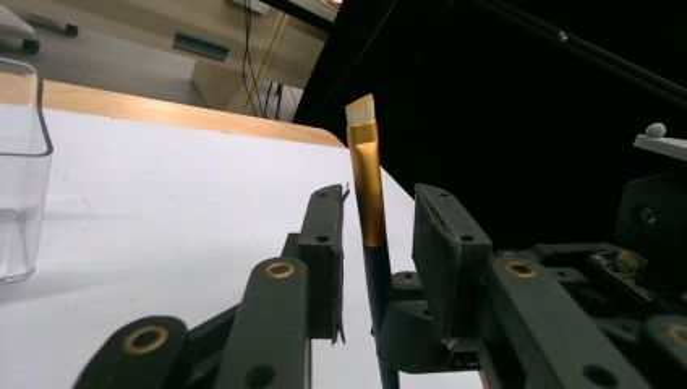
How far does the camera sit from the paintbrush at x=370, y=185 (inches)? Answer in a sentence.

The camera is separated from the paintbrush at x=370, y=185 by 4.1 inches.

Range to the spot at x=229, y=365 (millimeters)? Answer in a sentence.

Relative to the camera, the spot at x=229, y=365 sits at a depth of 48 millimeters.

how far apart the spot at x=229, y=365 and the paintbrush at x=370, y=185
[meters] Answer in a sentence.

Measured point to point, the spot at x=229, y=365 and the paintbrush at x=370, y=185 are 0.067 meters apart.

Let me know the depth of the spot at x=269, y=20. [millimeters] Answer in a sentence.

The camera is separated from the spot at x=269, y=20 by 1442 millimeters.

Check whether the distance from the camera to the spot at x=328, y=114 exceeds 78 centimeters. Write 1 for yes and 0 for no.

1

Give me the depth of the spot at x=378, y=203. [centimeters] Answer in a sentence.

In this image, the depth of the spot at x=378, y=203 is roughly 10.5 centimeters.

